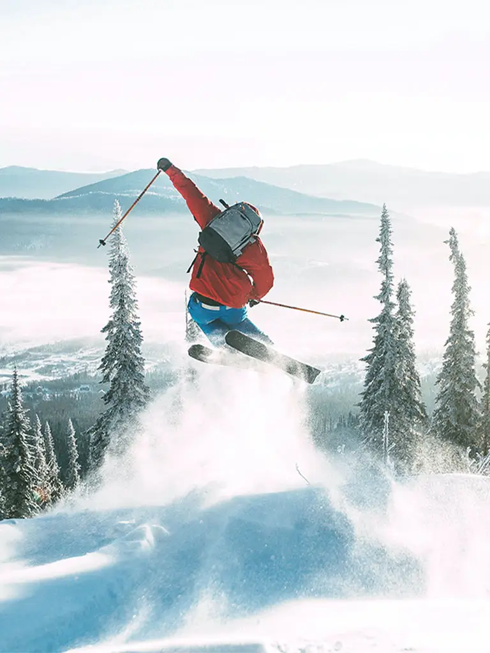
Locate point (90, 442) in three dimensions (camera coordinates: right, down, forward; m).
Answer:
(-7.18, 5.40, 25.33)

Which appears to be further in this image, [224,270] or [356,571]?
[224,270]

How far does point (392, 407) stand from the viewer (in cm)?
2483

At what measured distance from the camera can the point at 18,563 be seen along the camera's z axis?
7.94 meters

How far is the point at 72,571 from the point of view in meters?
6.79

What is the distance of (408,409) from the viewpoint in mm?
25188

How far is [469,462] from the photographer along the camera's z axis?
22.5 m

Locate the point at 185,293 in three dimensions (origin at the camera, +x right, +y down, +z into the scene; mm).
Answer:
(-1739, -976, 15844)

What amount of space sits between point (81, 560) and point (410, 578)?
170 inches

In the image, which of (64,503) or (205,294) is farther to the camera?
(64,503)

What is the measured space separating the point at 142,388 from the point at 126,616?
61.9 ft

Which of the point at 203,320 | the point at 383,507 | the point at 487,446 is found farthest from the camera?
the point at 487,446

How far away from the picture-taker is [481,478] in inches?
380

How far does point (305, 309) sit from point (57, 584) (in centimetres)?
722

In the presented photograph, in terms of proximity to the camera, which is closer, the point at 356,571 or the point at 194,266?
the point at 356,571

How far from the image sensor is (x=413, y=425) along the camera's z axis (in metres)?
25.2

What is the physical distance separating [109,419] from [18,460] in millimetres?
6975

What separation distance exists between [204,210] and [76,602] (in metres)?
6.16

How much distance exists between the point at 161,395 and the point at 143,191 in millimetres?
13268

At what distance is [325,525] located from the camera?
7.86 meters

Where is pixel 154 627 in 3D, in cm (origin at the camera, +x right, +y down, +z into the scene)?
(-100, 331, 598)

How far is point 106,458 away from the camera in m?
23.7

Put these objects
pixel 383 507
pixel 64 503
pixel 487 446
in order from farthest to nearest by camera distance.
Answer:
pixel 487 446 → pixel 64 503 → pixel 383 507
